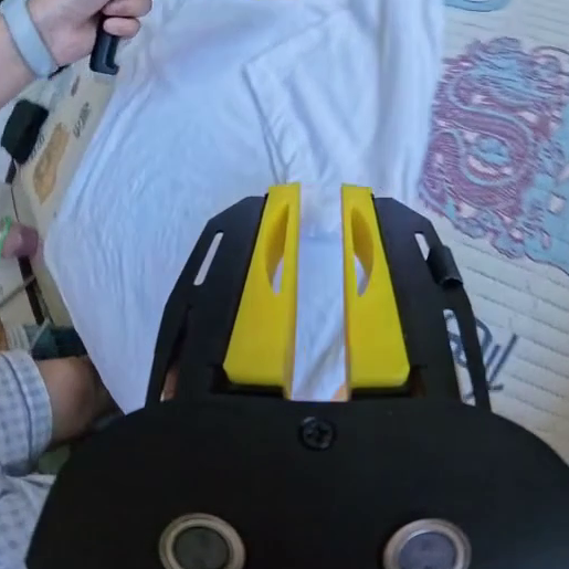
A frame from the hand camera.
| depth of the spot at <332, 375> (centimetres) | 25.1 |
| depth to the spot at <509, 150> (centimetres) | 17.4 |
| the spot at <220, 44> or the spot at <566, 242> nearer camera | spot at <566, 242> |
